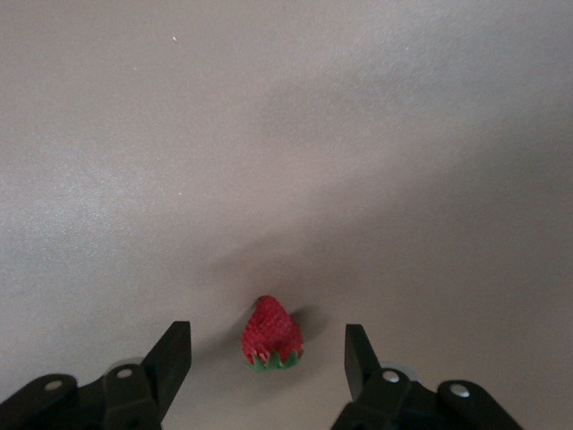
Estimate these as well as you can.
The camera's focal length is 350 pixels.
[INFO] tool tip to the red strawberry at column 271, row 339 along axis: 1 centimeter
